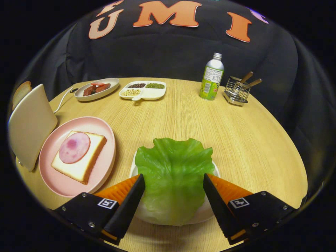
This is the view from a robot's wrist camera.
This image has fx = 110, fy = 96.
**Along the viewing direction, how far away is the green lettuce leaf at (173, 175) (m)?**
around 0.143 metres

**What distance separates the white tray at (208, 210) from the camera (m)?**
around 0.113 metres

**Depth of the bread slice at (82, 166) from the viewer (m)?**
around 0.137 metres

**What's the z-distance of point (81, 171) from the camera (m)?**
around 0.128 metres

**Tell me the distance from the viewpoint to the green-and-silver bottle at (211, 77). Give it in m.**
around 0.336 metres

